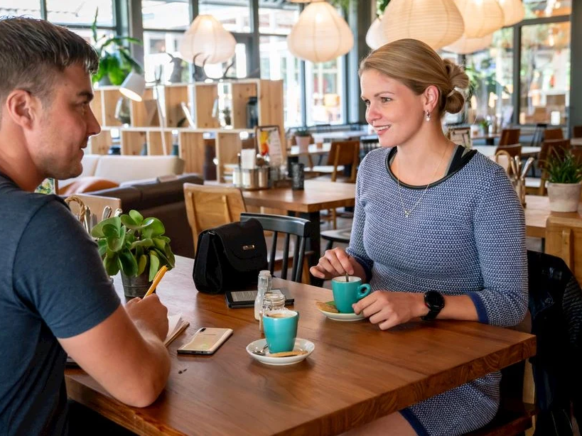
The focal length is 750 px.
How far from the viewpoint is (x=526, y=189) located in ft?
20.7

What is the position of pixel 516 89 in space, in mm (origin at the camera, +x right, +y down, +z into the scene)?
(3623, -2064, 12164)

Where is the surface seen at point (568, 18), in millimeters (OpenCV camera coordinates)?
(4213, -3042, 11508)

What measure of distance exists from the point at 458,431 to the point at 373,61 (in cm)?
97

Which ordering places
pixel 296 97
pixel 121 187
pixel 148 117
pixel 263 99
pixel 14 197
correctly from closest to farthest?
pixel 14 197, pixel 121 187, pixel 263 99, pixel 148 117, pixel 296 97

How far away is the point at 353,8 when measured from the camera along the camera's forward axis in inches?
501

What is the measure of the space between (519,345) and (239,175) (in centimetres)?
318

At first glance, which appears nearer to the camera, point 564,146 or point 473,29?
point 473,29

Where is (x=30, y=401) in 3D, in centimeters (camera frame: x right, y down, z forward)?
(-42, 29, 120)

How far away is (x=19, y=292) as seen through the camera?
1.12 m

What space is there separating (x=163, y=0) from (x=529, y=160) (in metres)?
7.78

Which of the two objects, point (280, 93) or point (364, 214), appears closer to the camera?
point (364, 214)

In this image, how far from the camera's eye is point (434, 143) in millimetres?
2023

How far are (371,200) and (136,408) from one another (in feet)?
3.61

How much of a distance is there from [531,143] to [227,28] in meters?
4.89

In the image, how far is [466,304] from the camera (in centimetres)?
174

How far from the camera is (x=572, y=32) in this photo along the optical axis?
447 inches

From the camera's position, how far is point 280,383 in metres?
1.35

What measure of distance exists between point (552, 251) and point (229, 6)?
31.4ft

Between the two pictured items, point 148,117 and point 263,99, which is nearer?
point 263,99

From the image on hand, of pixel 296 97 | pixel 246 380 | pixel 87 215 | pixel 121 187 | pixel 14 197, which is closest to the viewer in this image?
pixel 14 197

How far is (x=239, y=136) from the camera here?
637cm

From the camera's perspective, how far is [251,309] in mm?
1868
